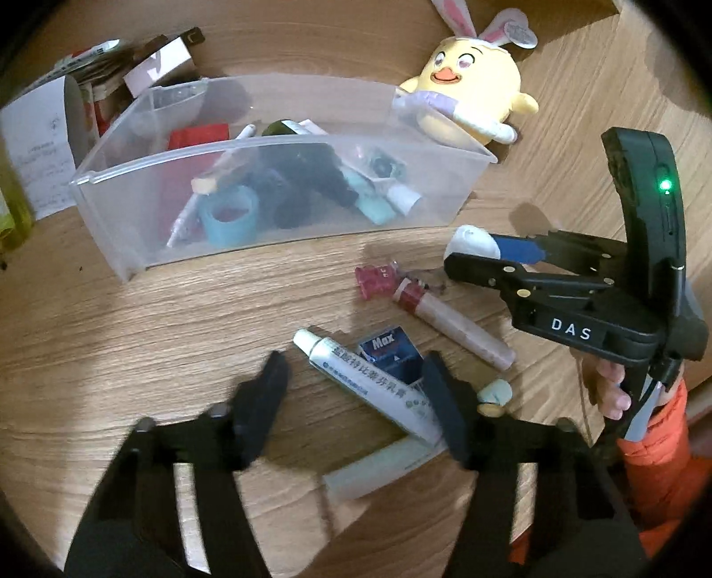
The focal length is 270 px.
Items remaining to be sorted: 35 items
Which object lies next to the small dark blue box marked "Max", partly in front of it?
A white tube with printed writing lies next to the small dark blue box.
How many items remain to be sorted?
35 items
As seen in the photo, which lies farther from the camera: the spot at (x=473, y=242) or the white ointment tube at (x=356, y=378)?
spot at (x=473, y=242)
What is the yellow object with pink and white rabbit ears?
It is a plush toy that resembles a chick.
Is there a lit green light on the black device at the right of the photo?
Yes, there is.
